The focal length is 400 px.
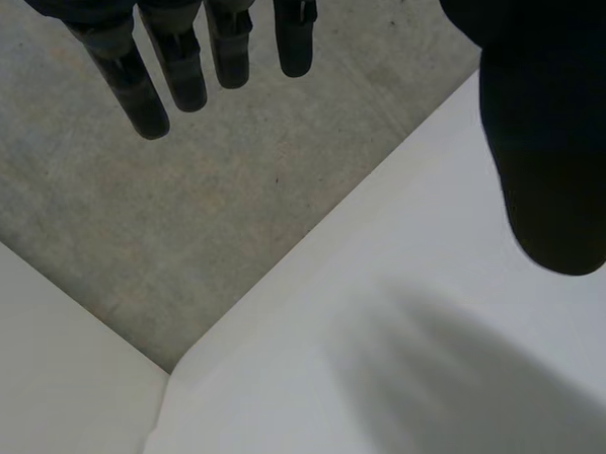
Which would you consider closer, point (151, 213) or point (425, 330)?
point (425, 330)

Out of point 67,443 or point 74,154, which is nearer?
point 67,443

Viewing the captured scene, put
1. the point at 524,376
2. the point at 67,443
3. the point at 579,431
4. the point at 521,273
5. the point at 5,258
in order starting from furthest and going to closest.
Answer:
the point at 5,258, the point at 67,443, the point at 521,273, the point at 524,376, the point at 579,431

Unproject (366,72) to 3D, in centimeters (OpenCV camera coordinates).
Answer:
(10.2, -25.0, 63.9)

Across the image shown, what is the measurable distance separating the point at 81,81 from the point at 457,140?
52.7 centimetres

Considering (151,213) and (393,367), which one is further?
(151,213)

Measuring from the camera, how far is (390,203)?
1.627 ft

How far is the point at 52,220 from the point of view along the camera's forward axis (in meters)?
0.601

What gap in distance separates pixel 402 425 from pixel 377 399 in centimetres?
3.2

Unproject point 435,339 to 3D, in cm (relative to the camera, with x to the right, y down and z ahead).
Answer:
(8.8, 7.5, 26.2)

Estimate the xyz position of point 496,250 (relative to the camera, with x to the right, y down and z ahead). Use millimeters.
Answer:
(138, 17, 282)

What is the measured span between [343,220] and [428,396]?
0.375 m

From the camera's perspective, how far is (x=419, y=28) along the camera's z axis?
64.0 centimetres

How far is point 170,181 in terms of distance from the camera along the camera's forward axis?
619mm

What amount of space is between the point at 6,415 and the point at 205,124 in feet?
1.416

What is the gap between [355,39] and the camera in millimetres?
626

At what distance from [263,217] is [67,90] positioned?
1.115 ft

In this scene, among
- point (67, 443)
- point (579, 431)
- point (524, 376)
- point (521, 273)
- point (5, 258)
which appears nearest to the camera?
point (579, 431)

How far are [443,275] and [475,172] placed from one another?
0.451 ft

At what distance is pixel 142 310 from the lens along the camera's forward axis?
65.0cm

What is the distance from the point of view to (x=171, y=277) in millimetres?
648

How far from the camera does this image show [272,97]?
24.47 inches

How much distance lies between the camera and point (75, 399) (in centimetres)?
46.3
